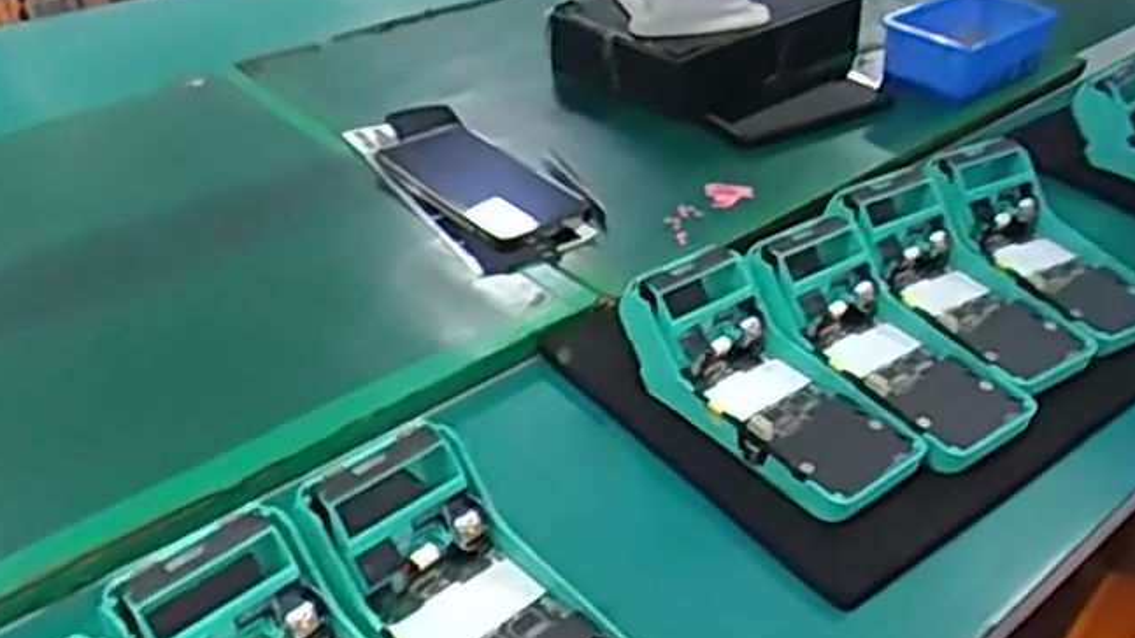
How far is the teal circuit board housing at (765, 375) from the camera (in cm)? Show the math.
Edges: (646, 273), (869, 505)
True size: about 17.4 cm
Size in the image = sqrt((869 - 646)^2 + (505 - 273)^2) = 322 px
Focal length: about 1140 px
Distance from the camera = focal length * true size / size in the image = 1140 * 17.4 / 322 = 61.6 cm
